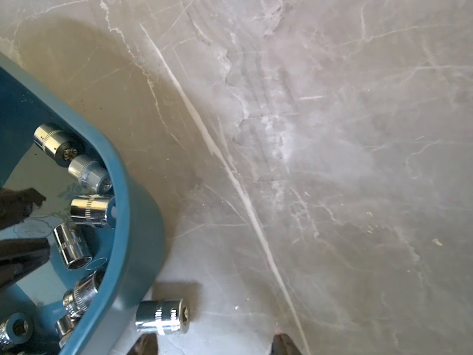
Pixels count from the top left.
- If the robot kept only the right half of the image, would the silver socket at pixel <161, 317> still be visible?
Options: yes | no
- no
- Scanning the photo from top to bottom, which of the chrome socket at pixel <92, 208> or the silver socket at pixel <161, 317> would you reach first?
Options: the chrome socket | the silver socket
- the chrome socket
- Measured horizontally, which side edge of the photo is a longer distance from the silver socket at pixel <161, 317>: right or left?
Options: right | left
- right
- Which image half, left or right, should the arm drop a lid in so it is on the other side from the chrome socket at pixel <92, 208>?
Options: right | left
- right
